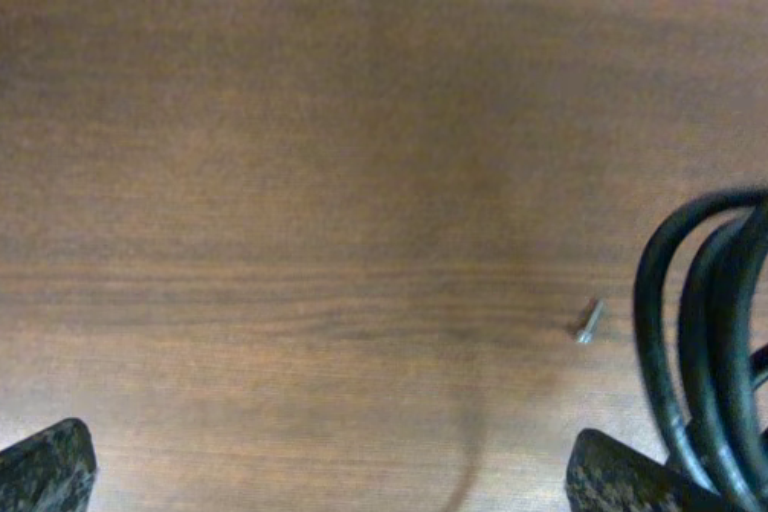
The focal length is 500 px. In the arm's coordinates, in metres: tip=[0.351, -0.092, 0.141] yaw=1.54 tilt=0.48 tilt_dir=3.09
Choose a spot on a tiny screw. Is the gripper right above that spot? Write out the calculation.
Tiny screw: at (590, 320)
Going straight down, the gripper lands at: (335, 351)
Gap right in the image ≈ 0.127 m
Gap up in the image ≈ 0.017 m
Image right, in the arm's axes = (cos(yaw), sin(yaw)) = (cos(1.54), sin(1.54)) = (0.031, 1.000)
Image up, in the arm's axes = (-sin(yaw), cos(yaw)) = (-1.000, 0.031)
Move = gap right × image right + gap up × image up = 0.127 × (0.031, 1.000) + 0.017 × (-1.000, 0.031) = (-0.013, 0.128) m
Goal = tip + move = (0.351, -0.092) + (-0.013, 0.128) = (0.338, 0.036) m
Distance to move = √((-0.013)² + 0.128²) = 0.129 m
Lined up (within 0.02 m)? 0.129 ≥ 0.02, so no
